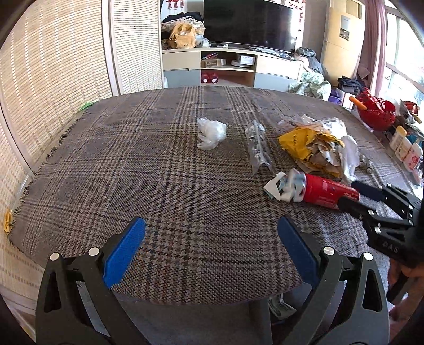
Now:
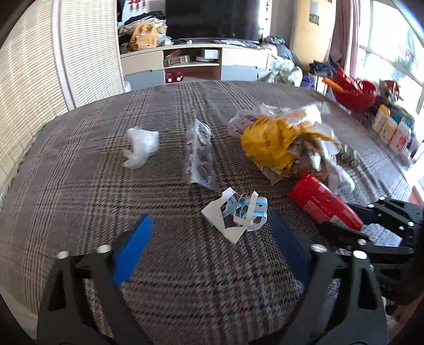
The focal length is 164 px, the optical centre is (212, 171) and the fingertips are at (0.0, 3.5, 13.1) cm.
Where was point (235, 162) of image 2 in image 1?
[283, 156]
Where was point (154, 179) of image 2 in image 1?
[223, 159]
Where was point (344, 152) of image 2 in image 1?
[362, 161]
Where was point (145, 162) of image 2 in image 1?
[215, 146]
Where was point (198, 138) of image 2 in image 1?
[259, 134]
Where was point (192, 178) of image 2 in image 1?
[262, 161]
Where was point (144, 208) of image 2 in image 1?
[218, 180]
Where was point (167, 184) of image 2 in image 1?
[235, 165]
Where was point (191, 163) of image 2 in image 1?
[259, 151]
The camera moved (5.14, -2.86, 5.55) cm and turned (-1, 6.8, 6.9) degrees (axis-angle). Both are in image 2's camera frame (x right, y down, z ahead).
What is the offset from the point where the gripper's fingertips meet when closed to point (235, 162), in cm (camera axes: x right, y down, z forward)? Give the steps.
Same point in image 1: (283, 156)
Lens distortion: too large to triangulate
Depth ≈ 19.5 cm
Right of the camera = (x − centre x) × depth ÷ focal length = (235 − 212) × 19.5 ÷ 164 = 2.7 cm
Down from the camera = (y − centre y) × depth ÷ focal length = (162 − 171) × 19.5 ÷ 164 = -1.1 cm
Offset = (right, down, depth) − fingertips = (2.7, -1.1, 19.5) − (0.0, 3.5, 13.1) = (2.7, -4.6, 6.4) cm
Between the fingers? no
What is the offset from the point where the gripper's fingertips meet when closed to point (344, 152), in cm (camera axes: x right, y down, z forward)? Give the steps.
Same point in image 1: (362, 161)
Lens distortion: too large to triangulate
Depth ≈ 20.7 cm
Right of the camera ≈ 22.3 cm
Down from the camera ≈ -3.0 cm
Offset = (right, down, depth) − fingertips = (22.3, -3.0, 20.7) − (0.0, 3.5, 13.1) = (22.3, -6.5, 7.6) cm
Between the fingers? no
